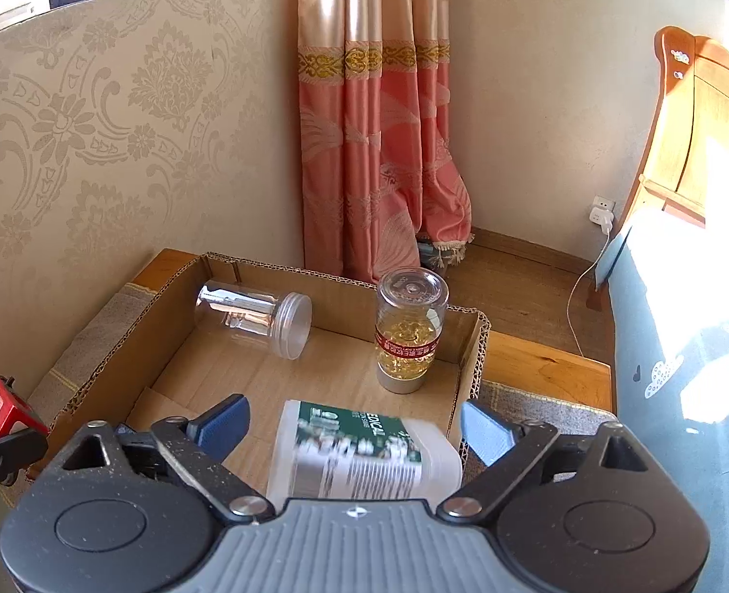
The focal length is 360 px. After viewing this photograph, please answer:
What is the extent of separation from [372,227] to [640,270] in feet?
2.45

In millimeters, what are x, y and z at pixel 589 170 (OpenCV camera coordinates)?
(772, -441, 1019)

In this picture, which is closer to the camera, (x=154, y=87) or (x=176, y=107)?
(x=154, y=87)

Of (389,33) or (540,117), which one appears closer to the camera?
(389,33)

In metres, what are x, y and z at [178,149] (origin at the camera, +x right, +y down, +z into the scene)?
(-0.259, -0.211, 0.433)

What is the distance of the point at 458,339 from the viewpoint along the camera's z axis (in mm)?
277

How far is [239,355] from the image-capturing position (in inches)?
11.66

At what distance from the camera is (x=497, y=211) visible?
1246 mm

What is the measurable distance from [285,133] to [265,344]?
1.837 ft

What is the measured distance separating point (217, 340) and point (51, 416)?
200 mm

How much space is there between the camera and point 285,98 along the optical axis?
64.2 centimetres

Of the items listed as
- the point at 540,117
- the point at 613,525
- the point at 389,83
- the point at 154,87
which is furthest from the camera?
the point at 540,117

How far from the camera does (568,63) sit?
32.29 inches

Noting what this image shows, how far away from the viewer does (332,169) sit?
0.74 metres

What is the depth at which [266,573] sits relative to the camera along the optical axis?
39mm

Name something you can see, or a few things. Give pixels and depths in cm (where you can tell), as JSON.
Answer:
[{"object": "bed", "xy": [685, 373]}, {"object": "capsule bottle", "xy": [407, 332], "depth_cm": 22.9}, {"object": "curtain", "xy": [373, 144], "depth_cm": 71.3}, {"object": "cardboard box", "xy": [471, 368], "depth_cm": 23.2}, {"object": "swab container", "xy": [364, 456]}, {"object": "jar", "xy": [254, 317], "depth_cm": 27.5}]

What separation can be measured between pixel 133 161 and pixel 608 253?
123.5 centimetres

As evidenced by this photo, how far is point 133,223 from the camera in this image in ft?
1.30
